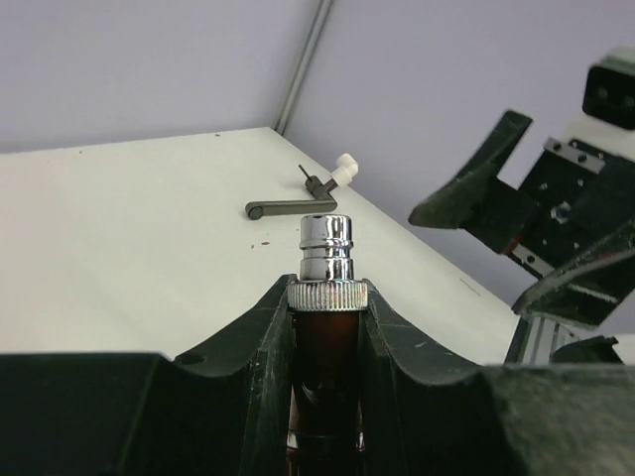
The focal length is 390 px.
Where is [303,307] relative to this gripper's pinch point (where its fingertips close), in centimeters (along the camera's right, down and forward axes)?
(-0.6, 0.1, -3.9)

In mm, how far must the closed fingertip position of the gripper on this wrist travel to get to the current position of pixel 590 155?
240

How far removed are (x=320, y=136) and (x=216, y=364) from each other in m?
0.92

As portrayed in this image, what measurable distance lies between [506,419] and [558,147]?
315mm

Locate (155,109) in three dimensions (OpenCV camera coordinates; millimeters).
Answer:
(-300, -231, 690)

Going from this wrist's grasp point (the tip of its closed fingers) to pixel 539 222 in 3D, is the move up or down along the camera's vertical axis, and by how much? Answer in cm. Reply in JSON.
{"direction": "up", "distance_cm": 3.1}

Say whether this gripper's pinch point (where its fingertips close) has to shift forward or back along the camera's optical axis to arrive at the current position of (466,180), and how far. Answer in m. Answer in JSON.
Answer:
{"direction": "forward", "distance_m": 0.138}

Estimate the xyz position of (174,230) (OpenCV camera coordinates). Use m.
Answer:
(-0.210, -0.011, 0.547)

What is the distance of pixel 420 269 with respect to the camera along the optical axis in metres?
0.73

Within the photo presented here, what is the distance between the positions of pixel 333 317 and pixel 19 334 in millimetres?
386

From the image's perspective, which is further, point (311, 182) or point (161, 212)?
point (311, 182)

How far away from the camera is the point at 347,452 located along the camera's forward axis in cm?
11.0

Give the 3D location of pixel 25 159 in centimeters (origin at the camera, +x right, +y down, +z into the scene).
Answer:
(-41.8, -11.2, 53.8)

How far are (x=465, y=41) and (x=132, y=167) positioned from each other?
24.70 inches

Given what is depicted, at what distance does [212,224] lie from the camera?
0.59 metres

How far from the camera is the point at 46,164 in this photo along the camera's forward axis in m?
0.55

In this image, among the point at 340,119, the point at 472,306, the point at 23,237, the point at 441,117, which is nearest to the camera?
the point at 23,237

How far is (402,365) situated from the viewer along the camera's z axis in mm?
69

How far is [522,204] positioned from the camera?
0.965 feet

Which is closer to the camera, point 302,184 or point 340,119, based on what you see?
point 302,184

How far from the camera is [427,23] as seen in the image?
29.00 inches

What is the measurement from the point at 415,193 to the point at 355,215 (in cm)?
15.3

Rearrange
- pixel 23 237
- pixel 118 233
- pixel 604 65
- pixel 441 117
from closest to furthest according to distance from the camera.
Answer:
pixel 604 65
pixel 23 237
pixel 118 233
pixel 441 117

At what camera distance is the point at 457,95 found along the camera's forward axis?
741mm

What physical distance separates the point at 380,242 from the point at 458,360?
2.226ft

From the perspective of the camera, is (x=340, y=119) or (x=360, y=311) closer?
(x=360, y=311)

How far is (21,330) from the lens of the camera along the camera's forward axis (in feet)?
1.19
